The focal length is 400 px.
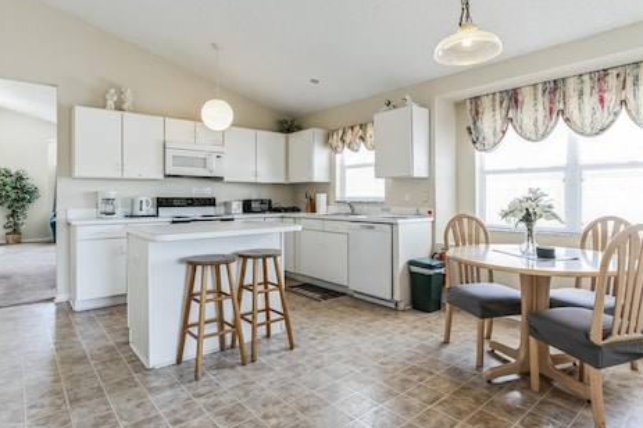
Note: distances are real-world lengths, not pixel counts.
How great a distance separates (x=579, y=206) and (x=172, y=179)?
4502 millimetres

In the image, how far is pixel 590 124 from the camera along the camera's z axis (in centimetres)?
328

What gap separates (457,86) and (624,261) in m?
2.61

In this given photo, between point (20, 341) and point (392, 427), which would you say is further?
point (20, 341)

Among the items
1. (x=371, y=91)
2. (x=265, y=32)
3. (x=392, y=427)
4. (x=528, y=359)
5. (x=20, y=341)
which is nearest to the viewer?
(x=392, y=427)

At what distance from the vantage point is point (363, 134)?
4989 millimetres

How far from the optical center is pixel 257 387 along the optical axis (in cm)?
242

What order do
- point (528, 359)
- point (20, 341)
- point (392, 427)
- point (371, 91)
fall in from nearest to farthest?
point (392, 427), point (528, 359), point (20, 341), point (371, 91)

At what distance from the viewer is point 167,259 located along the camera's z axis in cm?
269

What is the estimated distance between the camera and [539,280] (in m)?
2.43

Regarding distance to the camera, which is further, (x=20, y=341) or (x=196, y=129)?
(x=196, y=129)

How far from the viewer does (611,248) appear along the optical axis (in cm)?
180

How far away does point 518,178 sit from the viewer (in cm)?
393

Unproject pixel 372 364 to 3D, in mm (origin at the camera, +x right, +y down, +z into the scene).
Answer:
(348, 1007, 2723)

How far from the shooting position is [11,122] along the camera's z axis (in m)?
8.91

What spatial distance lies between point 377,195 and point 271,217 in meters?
1.43

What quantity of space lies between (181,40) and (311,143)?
2017 millimetres

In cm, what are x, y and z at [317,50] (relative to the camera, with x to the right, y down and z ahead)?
(-4, -171, 406)

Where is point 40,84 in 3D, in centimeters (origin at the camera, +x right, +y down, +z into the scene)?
(-299, -139, 422)

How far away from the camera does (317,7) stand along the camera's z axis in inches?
132

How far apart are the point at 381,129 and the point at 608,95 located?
2105 mm

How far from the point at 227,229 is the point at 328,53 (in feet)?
7.57

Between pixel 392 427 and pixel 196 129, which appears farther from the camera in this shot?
pixel 196 129
